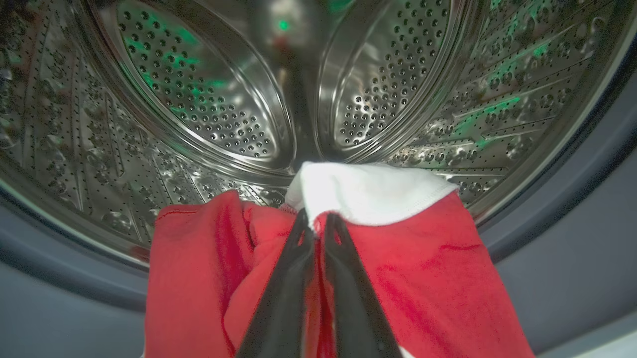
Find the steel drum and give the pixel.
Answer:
[198, 99]

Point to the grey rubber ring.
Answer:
[572, 208]

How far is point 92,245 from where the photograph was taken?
158 mm

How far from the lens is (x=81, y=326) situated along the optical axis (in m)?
0.13

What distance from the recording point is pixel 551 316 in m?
0.12

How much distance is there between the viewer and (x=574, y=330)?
0.342 feet

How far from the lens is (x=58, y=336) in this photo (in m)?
0.12
